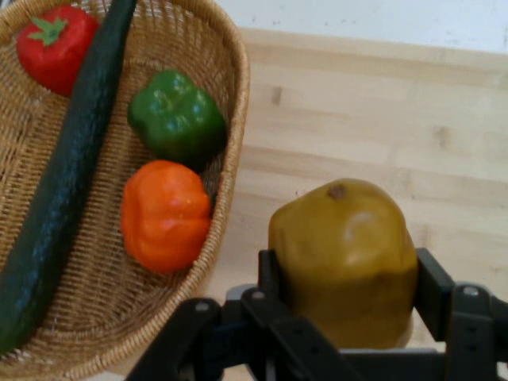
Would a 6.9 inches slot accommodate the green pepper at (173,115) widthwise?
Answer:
Yes
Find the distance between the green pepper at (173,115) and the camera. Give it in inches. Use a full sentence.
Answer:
In camera coordinates, the green pepper at (173,115) has a depth of 14.1 inches.
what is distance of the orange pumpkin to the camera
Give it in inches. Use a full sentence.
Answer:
The orange pumpkin is at a depth of 12.9 inches.
